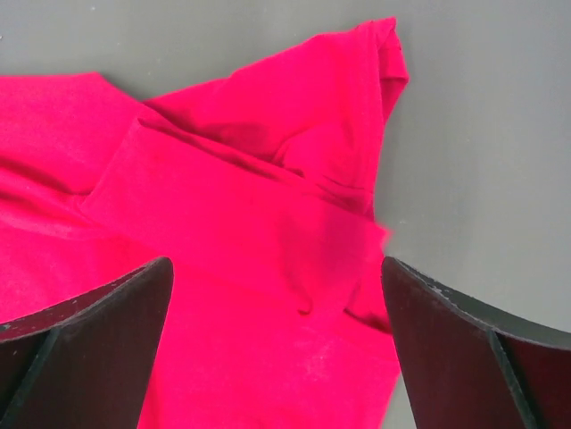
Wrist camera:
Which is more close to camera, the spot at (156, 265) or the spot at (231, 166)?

the spot at (156, 265)

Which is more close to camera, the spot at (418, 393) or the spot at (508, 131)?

the spot at (418, 393)

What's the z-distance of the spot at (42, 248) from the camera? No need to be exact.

220mm

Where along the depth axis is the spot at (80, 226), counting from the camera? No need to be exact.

214mm

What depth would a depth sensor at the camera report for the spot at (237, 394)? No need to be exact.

233mm

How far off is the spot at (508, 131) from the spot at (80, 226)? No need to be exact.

271mm

